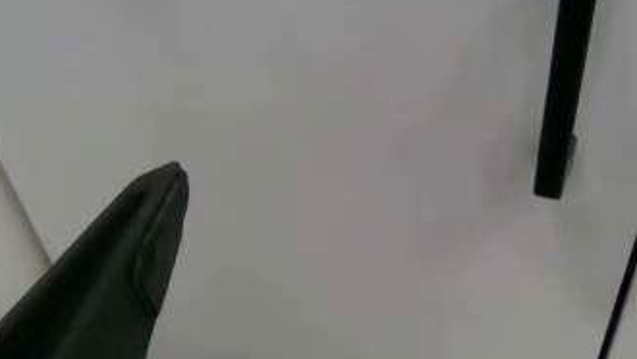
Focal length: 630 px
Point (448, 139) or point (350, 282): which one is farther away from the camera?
point (350, 282)
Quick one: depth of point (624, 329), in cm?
~28.1 centimetres
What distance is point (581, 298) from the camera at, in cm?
~28.1 centimetres
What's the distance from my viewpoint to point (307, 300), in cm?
~37.8 centimetres
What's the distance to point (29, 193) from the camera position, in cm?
~45.2 centimetres
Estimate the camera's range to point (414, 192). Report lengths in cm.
~28.9 centimetres
